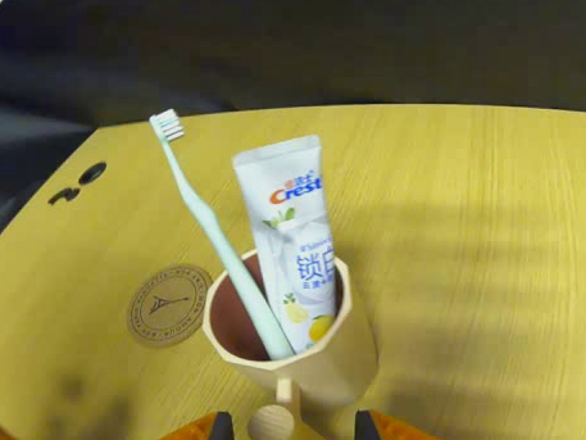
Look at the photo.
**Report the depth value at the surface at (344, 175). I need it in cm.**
I'd estimate 37.3 centimeters.

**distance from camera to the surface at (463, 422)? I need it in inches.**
Maybe 7.4 inches.

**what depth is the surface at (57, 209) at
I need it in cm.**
Depth: 54.8 centimeters.

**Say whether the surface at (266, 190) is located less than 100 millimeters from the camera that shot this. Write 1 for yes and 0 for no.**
0

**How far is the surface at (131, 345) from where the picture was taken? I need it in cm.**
Maybe 30.8 centimeters.

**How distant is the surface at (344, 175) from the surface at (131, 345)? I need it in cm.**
About 25.3 centimeters, straight-line.

